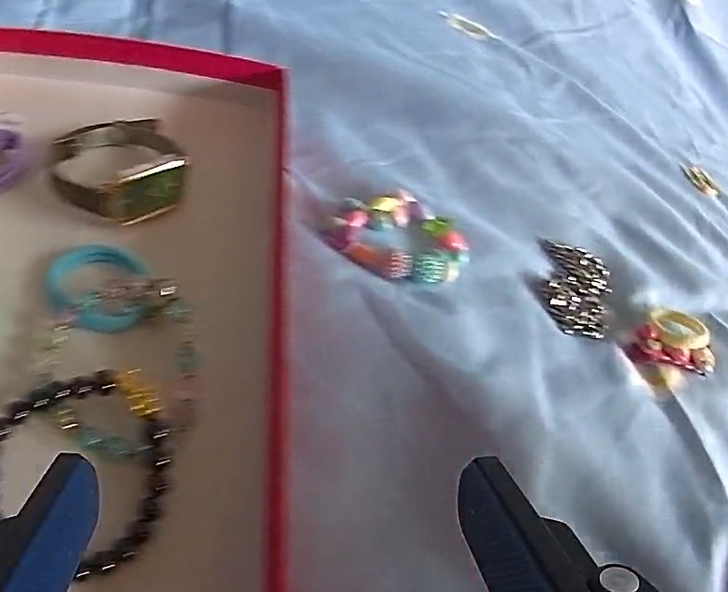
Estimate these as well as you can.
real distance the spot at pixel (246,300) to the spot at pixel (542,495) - 12.9 cm
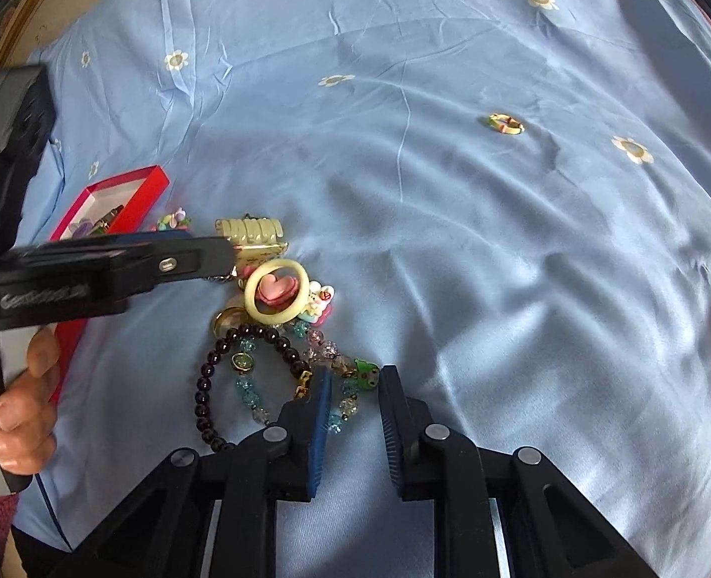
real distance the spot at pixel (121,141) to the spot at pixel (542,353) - 73.1 cm
